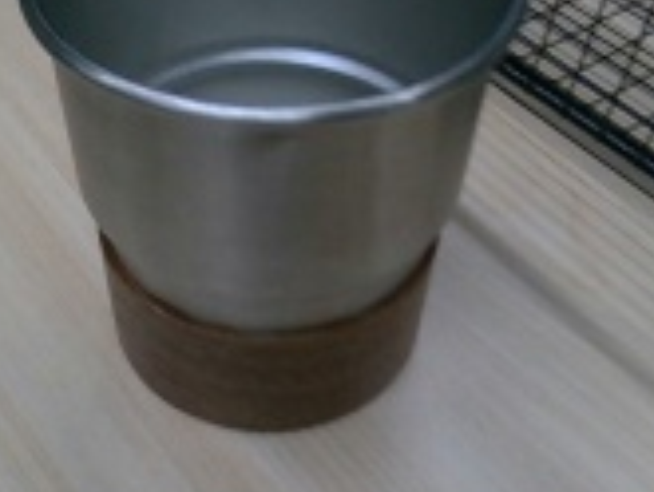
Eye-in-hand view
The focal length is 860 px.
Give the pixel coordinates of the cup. (275, 124)
